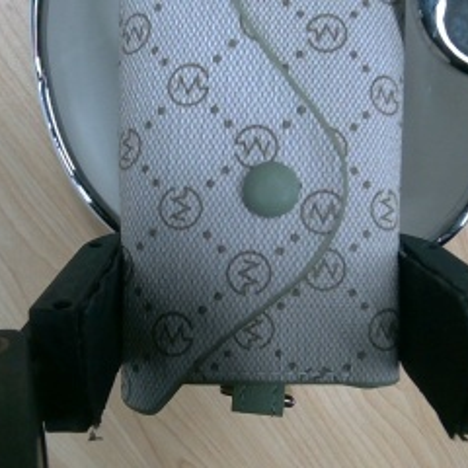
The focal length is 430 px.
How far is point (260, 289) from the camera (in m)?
0.080
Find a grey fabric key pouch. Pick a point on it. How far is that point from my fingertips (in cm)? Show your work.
Where the fingertips would meet: pixel (253, 258), depth ≈ 11.2 cm
Grey fabric key pouch: pixel (262, 82), depth ≈ 7.7 cm
Forward = object depth − fingertip depth = 7.7 − 11.2 = -3.5 cm
Right of the fingertips ≈ -0.1 cm
Down from the fingertips ≈ -3.4 cm
Straight-line distance = √(forward² + right² + down²) = √((-3.5)² + (-0.1)² + (-3.4)²) = 4.9 cm
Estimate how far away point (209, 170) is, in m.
0.078
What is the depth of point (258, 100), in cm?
7.7
